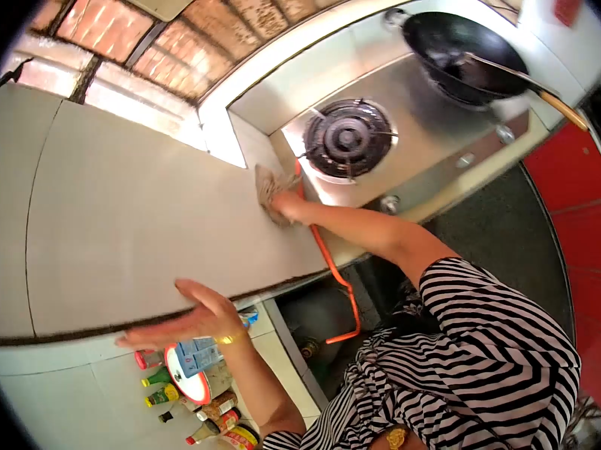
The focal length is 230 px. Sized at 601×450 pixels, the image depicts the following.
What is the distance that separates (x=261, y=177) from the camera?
1.776ft

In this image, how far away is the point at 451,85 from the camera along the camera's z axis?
1.317 feet

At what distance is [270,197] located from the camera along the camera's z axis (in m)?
0.492

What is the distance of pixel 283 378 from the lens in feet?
1.667

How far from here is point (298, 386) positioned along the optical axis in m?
0.497

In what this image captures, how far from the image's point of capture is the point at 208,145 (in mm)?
600

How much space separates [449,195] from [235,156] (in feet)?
2.061

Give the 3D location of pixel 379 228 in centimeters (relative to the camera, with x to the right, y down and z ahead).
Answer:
(11.4, 0.5, 32.2)

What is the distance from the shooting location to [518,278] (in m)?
0.919

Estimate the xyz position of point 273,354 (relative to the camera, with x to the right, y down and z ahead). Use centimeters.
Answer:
(-7.4, 33.4, 52.5)

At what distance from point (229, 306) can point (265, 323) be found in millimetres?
337

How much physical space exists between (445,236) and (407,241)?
1.016 meters

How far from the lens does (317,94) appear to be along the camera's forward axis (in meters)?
0.712

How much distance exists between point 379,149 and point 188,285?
507 millimetres

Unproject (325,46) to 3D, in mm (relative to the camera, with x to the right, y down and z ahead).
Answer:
(68, -582, 578)

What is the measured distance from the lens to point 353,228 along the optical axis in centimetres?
36.3
